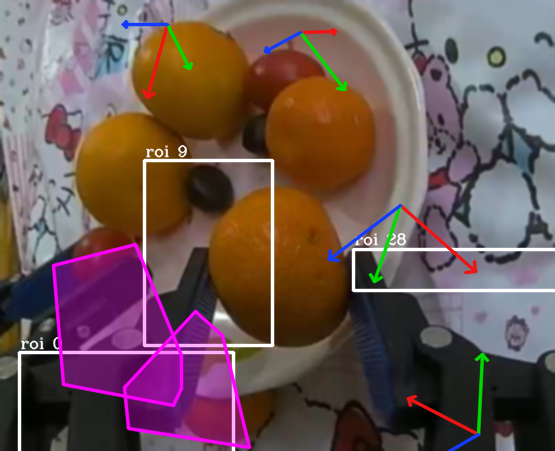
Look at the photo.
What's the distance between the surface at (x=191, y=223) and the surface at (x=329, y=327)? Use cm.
13.4cm

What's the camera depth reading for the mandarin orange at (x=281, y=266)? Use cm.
9.9cm

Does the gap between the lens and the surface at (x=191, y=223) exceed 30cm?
no

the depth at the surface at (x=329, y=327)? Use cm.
10.7cm

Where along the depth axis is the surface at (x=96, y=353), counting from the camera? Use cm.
7.6cm

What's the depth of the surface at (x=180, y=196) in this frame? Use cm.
20.9cm

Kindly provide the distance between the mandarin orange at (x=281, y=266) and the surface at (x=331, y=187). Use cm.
7.1cm

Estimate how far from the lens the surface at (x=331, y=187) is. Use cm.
16.3cm

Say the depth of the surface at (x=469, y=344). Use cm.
7.6cm

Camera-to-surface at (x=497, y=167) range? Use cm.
12.7cm

